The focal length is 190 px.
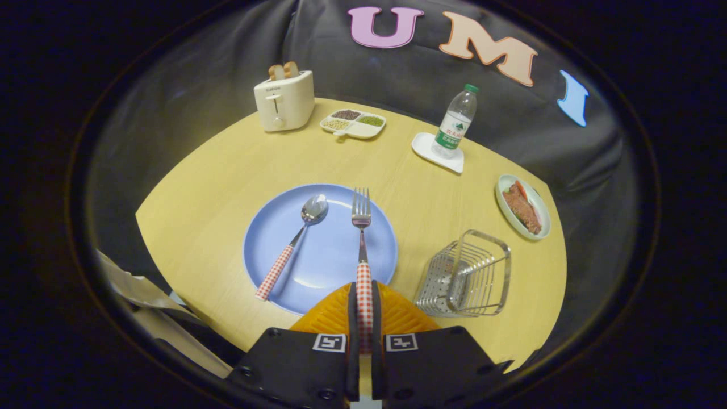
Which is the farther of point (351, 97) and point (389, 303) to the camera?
point (351, 97)

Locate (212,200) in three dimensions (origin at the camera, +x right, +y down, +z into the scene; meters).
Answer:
(-0.306, -0.025, 0.271)

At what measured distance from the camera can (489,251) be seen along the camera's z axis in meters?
0.279

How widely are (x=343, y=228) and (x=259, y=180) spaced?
0.666 ft

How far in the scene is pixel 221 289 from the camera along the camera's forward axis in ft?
0.618

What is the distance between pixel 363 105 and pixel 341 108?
89 millimetres

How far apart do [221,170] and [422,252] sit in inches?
17.87

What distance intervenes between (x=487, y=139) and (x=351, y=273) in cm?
69.7

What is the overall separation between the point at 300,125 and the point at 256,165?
171mm

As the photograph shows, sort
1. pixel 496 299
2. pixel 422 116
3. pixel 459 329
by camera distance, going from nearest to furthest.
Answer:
pixel 459 329, pixel 496 299, pixel 422 116

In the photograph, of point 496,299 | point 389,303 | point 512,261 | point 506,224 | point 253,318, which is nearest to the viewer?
point 389,303

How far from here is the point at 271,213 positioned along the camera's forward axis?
0.249 metres

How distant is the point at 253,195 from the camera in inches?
11.38

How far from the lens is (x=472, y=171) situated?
0.405m

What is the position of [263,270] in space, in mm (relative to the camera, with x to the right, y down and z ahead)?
(-136, 88, 206)

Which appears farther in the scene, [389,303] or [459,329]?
[389,303]

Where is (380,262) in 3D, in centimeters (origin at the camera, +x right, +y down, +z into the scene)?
(1.7, 7.6, 23.5)

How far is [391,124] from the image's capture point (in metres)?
0.485

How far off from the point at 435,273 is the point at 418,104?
650mm

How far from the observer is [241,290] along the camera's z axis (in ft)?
0.644

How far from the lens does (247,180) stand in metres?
0.306

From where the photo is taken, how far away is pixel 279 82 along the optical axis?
0.281 meters

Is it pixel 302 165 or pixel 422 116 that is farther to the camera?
pixel 422 116
